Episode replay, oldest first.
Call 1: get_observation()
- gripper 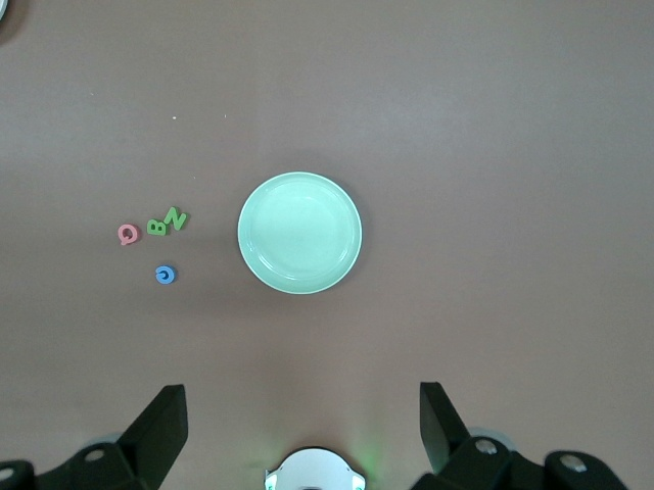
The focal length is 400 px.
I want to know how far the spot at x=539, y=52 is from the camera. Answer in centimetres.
about 59.6 centimetres
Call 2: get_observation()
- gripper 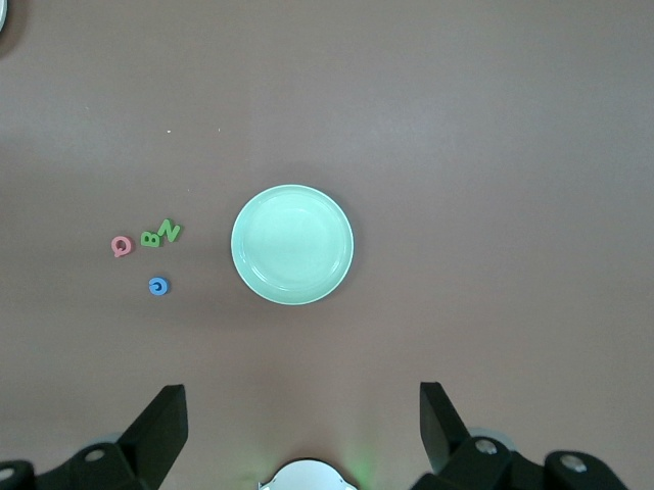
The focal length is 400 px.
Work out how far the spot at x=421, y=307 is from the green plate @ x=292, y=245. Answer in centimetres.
about 24.7 centimetres
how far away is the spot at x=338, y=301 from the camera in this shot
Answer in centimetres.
about 68.4 centimetres
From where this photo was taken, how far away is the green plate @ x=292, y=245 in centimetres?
about 66.3 centimetres
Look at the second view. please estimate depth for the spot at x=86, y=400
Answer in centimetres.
about 71.5 centimetres
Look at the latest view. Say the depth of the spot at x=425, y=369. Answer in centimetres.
about 70.5 centimetres
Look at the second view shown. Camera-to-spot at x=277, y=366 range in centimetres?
about 70.3 centimetres
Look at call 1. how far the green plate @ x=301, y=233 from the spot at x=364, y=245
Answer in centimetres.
about 10.7 centimetres
